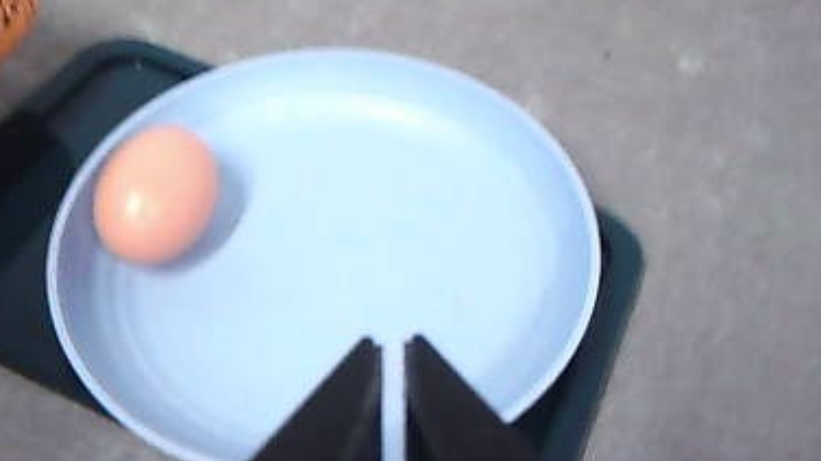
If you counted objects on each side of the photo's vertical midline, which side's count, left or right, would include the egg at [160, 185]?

Left.

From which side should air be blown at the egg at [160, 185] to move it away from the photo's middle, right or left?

Right.

